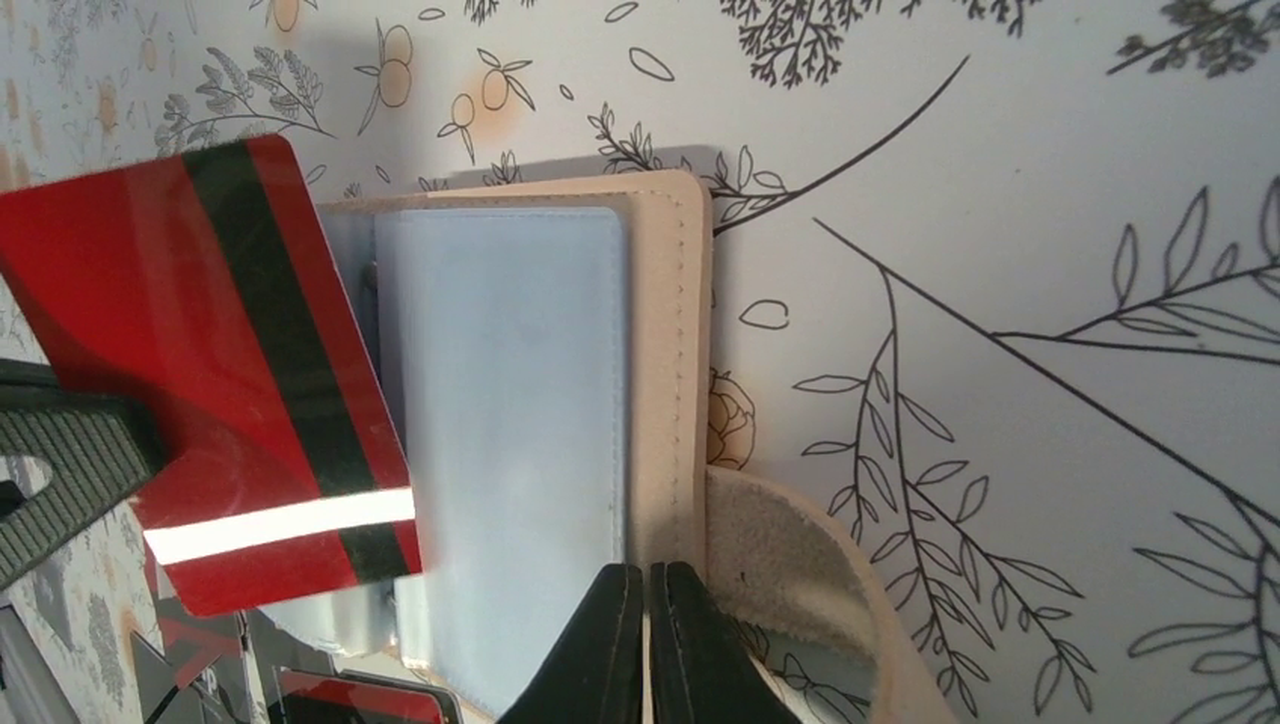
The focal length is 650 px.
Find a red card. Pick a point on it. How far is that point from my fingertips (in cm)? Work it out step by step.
Where the fingertips would meet: pixel (655, 598), depth ≈ 9.5 cm
Red card: pixel (166, 260), depth ≈ 10.9 cm
Forward = object depth - fingertip depth = 10.9 - 9.5 = 1.4 cm
Right of the fingertips ≈ -8.3 cm
Down from the fingertips ≈ -5.2 cm
Total distance = √(forward² + right² + down²) = √(1.4² + (-8.3)² + (-5.2)²) = 9.9 cm
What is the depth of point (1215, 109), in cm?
5.6
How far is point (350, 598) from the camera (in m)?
0.14
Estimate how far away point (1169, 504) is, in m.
0.06
